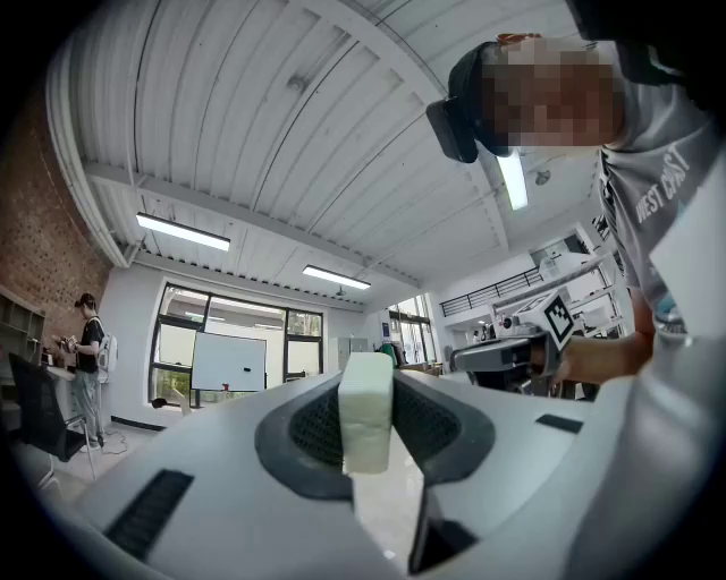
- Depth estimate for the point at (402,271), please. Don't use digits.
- eleven feet
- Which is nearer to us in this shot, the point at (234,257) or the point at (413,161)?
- the point at (413,161)
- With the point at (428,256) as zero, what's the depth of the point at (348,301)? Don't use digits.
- six feet
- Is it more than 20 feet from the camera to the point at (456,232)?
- no
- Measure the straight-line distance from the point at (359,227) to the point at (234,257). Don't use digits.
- seven feet
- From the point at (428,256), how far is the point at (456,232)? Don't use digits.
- two feet
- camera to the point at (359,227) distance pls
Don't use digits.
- seven feet
